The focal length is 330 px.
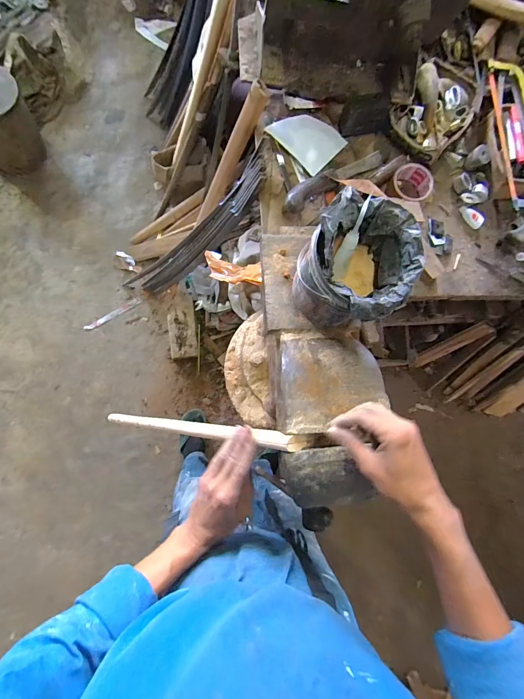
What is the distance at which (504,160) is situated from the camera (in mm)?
727

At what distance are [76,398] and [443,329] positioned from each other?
1425mm

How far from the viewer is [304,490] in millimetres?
415

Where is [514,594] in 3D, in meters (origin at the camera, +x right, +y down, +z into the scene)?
(1.199, 1.164, 1.551)

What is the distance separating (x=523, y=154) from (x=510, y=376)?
3.135ft

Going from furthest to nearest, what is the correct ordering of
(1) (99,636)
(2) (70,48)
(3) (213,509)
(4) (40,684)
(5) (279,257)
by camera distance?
(2) (70,48) → (5) (279,257) → (3) (213,509) → (1) (99,636) → (4) (40,684)

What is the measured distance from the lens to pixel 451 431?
1.495 m

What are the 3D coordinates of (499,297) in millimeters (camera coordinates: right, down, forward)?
(577, -126, 791)

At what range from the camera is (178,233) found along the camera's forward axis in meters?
1.300

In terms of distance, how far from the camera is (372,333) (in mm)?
672

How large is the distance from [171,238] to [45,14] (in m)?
1.081

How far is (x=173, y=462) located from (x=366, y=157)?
1203 mm

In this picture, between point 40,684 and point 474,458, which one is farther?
point 474,458

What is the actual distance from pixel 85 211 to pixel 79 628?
1426 mm

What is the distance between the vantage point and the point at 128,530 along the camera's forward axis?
124.9 centimetres

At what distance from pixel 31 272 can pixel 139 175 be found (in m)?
0.593

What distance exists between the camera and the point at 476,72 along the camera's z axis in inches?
29.79

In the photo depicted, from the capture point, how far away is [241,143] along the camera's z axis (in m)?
0.741

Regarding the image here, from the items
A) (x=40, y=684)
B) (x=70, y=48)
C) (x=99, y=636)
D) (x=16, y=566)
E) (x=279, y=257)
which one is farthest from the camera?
(x=70, y=48)

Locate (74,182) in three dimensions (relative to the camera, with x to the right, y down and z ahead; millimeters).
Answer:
(-781, -697, 1360)

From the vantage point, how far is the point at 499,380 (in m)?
1.380

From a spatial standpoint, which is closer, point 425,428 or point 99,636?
point 99,636

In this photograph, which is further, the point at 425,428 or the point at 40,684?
the point at 425,428
